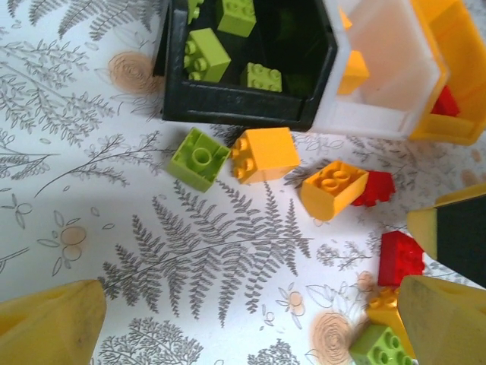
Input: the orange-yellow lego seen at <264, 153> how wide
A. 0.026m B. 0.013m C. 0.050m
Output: C. 0.050m
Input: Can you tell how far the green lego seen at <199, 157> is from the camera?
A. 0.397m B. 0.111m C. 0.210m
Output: C. 0.210m
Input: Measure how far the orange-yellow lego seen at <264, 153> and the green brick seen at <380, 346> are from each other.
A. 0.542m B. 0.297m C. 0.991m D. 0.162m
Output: D. 0.162m
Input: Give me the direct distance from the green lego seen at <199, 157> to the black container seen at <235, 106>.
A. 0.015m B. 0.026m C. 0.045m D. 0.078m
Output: C. 0.045m
